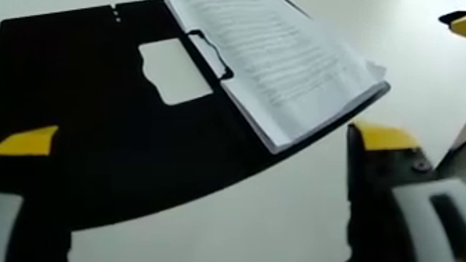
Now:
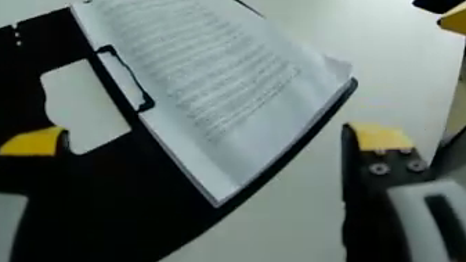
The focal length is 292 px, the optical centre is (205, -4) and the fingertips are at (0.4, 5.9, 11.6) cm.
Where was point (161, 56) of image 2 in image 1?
[240, 42]
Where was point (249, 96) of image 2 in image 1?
[305, 79]
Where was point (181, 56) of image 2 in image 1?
[256, 44]
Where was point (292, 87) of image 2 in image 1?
[338, 78]
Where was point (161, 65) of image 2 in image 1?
[240, 49]
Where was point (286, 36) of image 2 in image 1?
[338, 42]
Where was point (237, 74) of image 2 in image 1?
[297, 63]
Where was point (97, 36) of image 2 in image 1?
[188, 22]
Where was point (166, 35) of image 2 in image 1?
[244, 28]
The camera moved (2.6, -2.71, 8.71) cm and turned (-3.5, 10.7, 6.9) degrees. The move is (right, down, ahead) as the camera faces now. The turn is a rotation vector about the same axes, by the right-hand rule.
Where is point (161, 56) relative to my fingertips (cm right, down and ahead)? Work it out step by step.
Same point in image 1: (240, 42)
Lens distortion: small
Corrected for the turn = (240, 42) rotated by (3.5, -10.7, -6.9) degrees = (189, 22)
Shift in y = 22 − 56 = -34 px
Pixels from centre = 22 − (-4) = 26 px
Depth = (focal length × move down − pixels from centre × move ahead) / shift = (292 × (-2.71) − 26 × 8.71) / (-34) = (-791.32 − 226.46) / (-34) = -1017.78 / (-34) = 29.9 cm
Right of the camera ≈ -4.7 cm
Down from the camera ≈ 6.2 cm
From the fingertips = (right, down, depth) − fingertips = (-4.7, 6.2, 29.9) − (0.4, 5.9, 11.6) = (-5.1, 0.3, 18.3) cm
Would the fingertips close on that exact spot? no
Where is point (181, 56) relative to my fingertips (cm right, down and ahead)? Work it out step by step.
Same point in image 1: (256, 44)
Lens distortion: small
Corrected for the turn = (256, 44) rotated by (3.5, -10.7, -6.9) degrees = (205, 22)
Shift in y = 22 − 56 = -34 px
Pixels from centre = 22 − (-4) = 26 px
Depth = (focal length × move down − pixels from centre × move ahead) / shift = (292 × (-2.71) − 26 × 8.71) / (-34) = (-791.32 − 226.46) / (-34) = -1017.78 / (-34) = 29.9 cm
Right of the camera = (x − centre x) × depth / focal length = (181 − 205) × 29.9 / 292 = -2.5 cm
Down from the camera = (y − centre y) × depth / focal length = (56 − (-4)) × 29.9 / 292 = 6.1 cm
From the fingertips = (right, down, depth) − fingertips = (-2.5, 6.1, 29.9) − (0.4, 5.9, 11.6) = (-2.9, 0.2, 18.3) cm
Would the fingertips close on that exact spot? no
